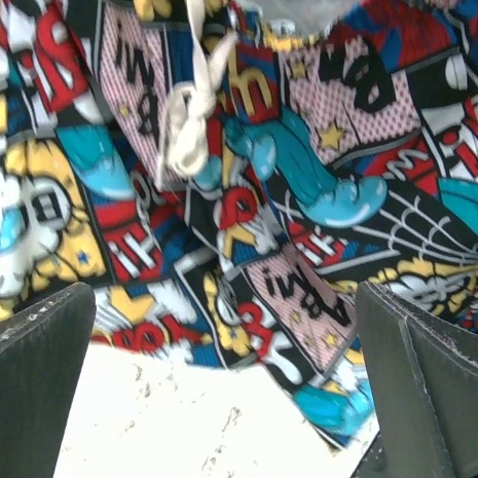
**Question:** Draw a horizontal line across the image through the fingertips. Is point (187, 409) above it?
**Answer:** no

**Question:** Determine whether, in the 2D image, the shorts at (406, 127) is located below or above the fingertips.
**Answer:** above

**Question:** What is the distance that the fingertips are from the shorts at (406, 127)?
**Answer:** approx. 22.3 cm

